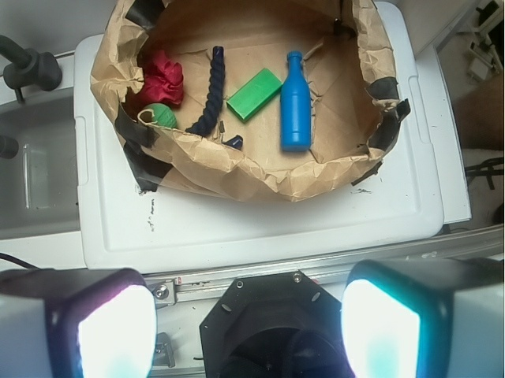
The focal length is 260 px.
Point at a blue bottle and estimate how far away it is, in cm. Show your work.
Location: (294, 101)
Edge pixels: (280, 101), (310, 101)
Size in the image = 310 − 280 = 30 px
Actual size ≈ 3.2 cm
Depth = focal length × actual size / size in the image = 260 × 3.2 / 30 = 27.7 cm
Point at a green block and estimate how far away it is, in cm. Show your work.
Location: (255, 94)
Edge pixels: (245, 84), (263, 105)
Size in the image = √((263 − 245)² + (105 − 84)²) = 28 px
Actual size ≈ 3.1 cm
Depth = focal length × actual size / size in the image = 260 × 3.1 / 28 = 28.8 cm
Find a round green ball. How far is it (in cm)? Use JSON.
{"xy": [162, 116], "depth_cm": 26.5}
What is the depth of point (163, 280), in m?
0.275
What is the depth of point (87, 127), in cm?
29.2
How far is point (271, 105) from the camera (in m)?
0.296
